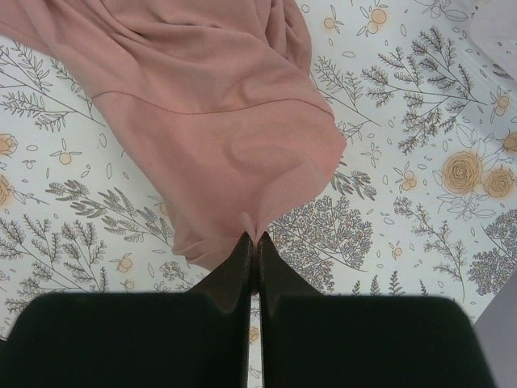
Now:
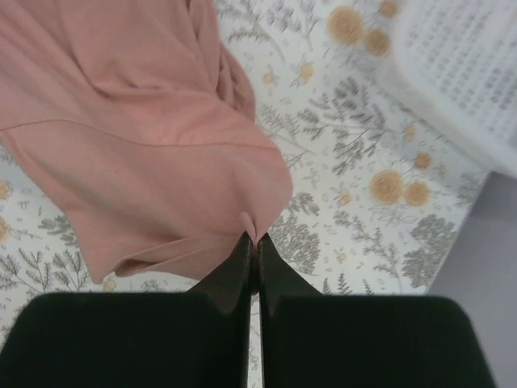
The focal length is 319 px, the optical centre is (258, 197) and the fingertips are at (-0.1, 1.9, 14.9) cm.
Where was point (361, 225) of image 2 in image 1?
[425, 216]
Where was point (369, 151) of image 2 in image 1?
[446, 126]
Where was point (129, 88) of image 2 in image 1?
[156, 24]
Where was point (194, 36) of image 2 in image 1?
out of view
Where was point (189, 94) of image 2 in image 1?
[229, 35]
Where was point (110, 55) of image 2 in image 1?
out of view
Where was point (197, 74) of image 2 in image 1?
[242, 8]
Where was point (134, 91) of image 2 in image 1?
[161, 29]
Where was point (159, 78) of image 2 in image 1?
[193, 11]
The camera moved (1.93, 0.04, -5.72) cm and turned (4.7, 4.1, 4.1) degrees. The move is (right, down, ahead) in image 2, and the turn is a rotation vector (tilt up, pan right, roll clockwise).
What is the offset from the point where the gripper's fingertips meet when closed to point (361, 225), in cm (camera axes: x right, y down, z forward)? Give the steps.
Same point in image 1: (425, 216)
Lens distortion: small
With the camera's turn undone = (425, 216) rotated by (-4.7, -4.1, -4.1) degrees = (400, 230)
Disparity in x = 400 − 361 = 39 px
Pixels from centre = 400 − 258 = 142 px
Depth = (focal length × move right − pixels from centre × move ahead) ÷ disparity = (319 × 1.93 − 142 × (-5.72)) ÷ 39 = (615.67 − (-812.24)) ÷ 39 = 1427.91 ÷ 39 = 36.6 cm
Right of the camera = (x − centre x) × depth ÷ focal length = (361 − 258) × 36.6 ÷ 319 = 11.8 cm
Down from the camera = (y − centre y) × depth ÷ focal length = (225 − 197) × 36.6 ÷ 319 = 3.2 cm
Offset = (right, down, depth) − fingertips = (11.8, 3.2, 36.6) − (-0.1, 1.9, 14.9) = (11.9, 1.3, 21.7) cm
Between the fingers? no
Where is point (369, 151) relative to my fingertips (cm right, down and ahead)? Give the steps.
Same point in image 1: (446, 126)
Lens distortion: small
With the camera's turn undone = (446, 126) rotated by (-4.7, -4.1, -4.1) degrees = (410, 143)
Disparity in x = 410 − 369 = 41 px
Pixels from centre = 410 − 258 = 152 px
Depth = (focal length × move right − pixels from centre × move ahead) ÷ disparity = (319 × 1.93 − 152 × (-5.72)) ÷ 41 = (615.67 − (-869.44)) ÷ 41 = 1485.11 ÷ 41 = 36.2 cm
Right of the camera = (x − centre x) × depth ÷ focal length = (369 − 258) × 36.2 ÷ 319 = 12.6 cm
Down from the camera = (y − centre y) × depth ÷ focal length = (151 − 197) × 36.2 ÷ 319 = -5.2 cm
Offset = (right, down, depth) − fingertips = (12.6, -5.2, 36.2) − (-0.1, 1.9, 14.9) = (12.7, -7.1, 21.3) cm
Between the fingers? no
